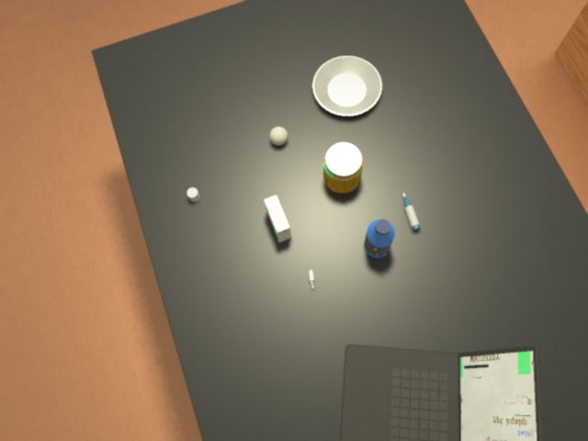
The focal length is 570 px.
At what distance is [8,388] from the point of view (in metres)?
1.825

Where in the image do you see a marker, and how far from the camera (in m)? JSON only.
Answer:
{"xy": [411, 215], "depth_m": 1.262}

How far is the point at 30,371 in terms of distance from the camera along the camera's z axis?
6.035ft

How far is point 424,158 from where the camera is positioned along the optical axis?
1.326 m

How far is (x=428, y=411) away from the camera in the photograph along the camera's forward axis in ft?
3.717

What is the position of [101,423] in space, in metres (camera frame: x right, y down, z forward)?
(-0.601, 0.632, 1.778)

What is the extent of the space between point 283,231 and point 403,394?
41.3 cm

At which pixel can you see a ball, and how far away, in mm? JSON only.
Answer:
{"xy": [278, 136], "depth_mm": 1317}

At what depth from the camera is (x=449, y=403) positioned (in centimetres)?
113.6

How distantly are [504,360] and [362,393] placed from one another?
286 mm

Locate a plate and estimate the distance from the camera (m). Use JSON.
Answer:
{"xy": [347, 85], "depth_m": 1.394}

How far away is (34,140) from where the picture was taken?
83.39 inches

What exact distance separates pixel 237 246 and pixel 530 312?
0.643m

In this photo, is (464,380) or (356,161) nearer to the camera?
(464,380)

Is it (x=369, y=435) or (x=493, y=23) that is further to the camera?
(x=493, y=23)

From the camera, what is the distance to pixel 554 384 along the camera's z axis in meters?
1.150

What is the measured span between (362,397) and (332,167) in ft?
1.571

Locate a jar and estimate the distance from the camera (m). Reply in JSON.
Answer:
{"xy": [343, 167], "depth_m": 1.223}

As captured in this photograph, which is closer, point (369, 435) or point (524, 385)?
point (524, 385)

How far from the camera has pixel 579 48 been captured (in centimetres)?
199.6

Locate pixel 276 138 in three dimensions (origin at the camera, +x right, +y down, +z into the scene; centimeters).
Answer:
(-4.1, -19.0, 131.9)
